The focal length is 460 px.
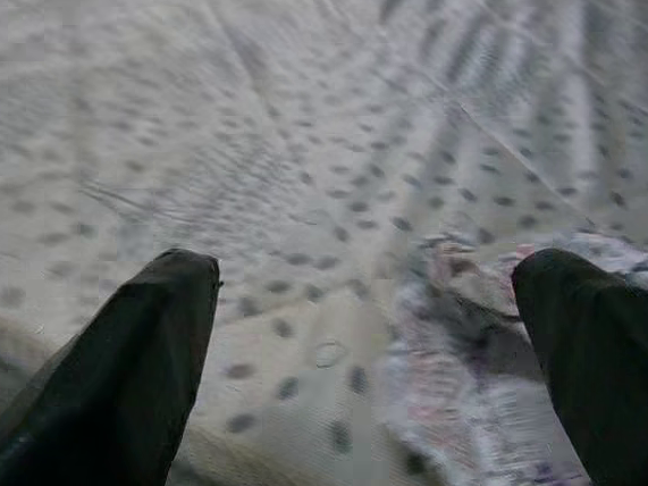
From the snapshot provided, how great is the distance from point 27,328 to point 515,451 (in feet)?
0.494

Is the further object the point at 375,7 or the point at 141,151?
the point at 375,7

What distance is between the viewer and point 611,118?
0.783 ft

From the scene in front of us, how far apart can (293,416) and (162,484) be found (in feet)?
0.189

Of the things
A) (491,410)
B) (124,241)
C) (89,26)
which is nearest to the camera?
(491,410)

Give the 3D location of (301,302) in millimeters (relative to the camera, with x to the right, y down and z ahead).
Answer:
(-8, 20, 156)

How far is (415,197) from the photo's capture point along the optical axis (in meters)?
0.193

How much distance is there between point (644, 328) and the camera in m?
0.065

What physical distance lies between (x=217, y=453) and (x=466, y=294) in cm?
8.9

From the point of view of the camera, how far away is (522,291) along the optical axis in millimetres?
102

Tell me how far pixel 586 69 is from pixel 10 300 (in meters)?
0.317

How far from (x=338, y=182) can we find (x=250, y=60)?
121 mm

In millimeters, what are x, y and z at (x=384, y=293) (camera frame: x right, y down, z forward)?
(21, 18, 159)

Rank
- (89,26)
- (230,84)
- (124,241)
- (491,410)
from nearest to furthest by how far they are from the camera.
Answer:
1. (491,410)
2. (124,241)
3. (230,84)
4. (89,26)

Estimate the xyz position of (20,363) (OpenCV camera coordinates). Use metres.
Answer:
(-0.092, 0.037, 0.142)

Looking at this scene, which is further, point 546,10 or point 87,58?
point 546,10

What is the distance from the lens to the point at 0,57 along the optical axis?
271mm

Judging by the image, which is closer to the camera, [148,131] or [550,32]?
[148,131]

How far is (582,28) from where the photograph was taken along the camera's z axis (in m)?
0.321

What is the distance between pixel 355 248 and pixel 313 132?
0.077m

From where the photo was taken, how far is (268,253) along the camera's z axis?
6.72 inches

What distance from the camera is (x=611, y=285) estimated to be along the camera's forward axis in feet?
0.245

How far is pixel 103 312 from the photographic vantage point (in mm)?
69
